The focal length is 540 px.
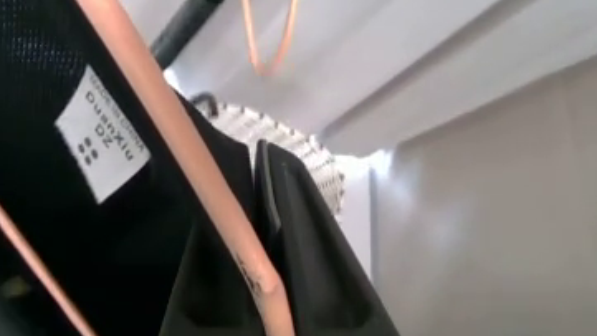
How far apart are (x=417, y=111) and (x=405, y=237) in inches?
14.49

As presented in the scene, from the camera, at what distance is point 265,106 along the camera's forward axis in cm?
118.0

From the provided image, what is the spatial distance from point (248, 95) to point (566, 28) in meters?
0.594

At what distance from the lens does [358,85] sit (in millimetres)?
1134

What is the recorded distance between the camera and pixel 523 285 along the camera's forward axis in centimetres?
121.8

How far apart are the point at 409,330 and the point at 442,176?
398 mm

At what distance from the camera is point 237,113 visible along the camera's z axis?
82.9 cm

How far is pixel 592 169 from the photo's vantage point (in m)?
1.175

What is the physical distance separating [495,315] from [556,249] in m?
0.193

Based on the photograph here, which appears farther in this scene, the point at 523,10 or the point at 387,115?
the point at 387,115

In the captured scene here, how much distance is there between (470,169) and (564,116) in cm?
23.6

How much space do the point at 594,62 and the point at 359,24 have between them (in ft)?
1.868

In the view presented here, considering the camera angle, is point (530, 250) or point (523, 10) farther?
point (530, 250)

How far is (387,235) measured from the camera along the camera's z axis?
1.517 meters

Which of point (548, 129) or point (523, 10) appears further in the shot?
point (548, 129)

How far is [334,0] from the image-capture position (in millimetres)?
905

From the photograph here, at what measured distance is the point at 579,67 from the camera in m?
1.239

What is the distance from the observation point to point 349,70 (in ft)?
3.550

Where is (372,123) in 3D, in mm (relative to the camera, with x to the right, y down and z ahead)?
(167, -104, 1299)

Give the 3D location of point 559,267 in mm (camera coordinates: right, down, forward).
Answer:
(521, 203, 1173)

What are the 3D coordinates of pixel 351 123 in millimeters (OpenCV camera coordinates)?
(116, -104, 1285)
